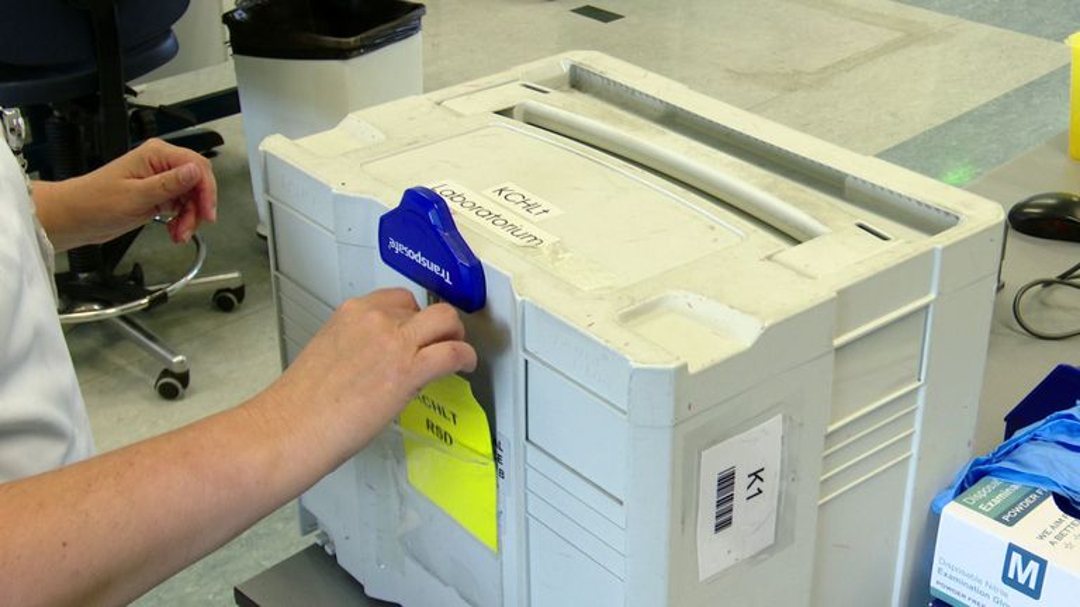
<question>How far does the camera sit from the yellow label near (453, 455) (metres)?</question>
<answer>1.366 metres.</answer>
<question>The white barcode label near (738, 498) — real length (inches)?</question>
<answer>4.2 inches.</answer>
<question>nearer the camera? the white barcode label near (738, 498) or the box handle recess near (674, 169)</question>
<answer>The white barcode label.</answer>
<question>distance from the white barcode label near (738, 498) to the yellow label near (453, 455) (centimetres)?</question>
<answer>21.8 centimetres.</answer>
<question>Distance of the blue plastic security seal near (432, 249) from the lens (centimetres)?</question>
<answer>130.0 centimetres.</answer>
